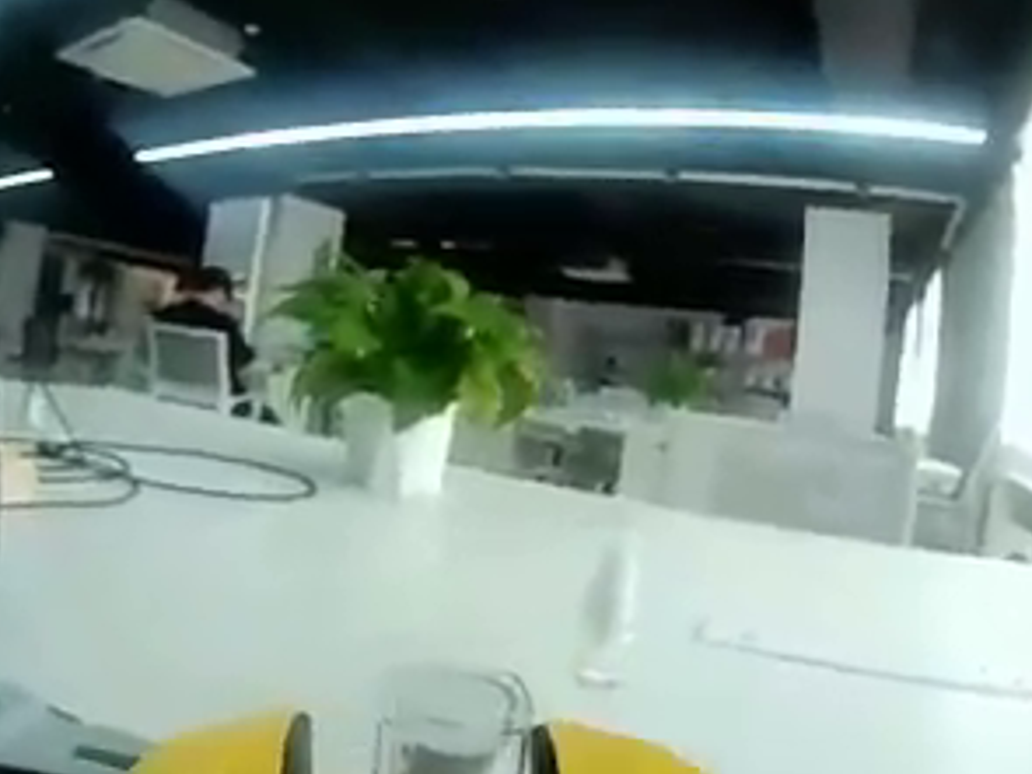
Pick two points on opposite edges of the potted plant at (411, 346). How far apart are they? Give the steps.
True span ≈ 25.3 cm
Endpoints: (341, 411), (475, 288)
Apparent span = √((475 − 341)² + (411 − 288)²) = 182 px
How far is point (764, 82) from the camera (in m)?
3.381
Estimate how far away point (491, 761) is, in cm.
10.4
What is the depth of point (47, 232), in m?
5.088
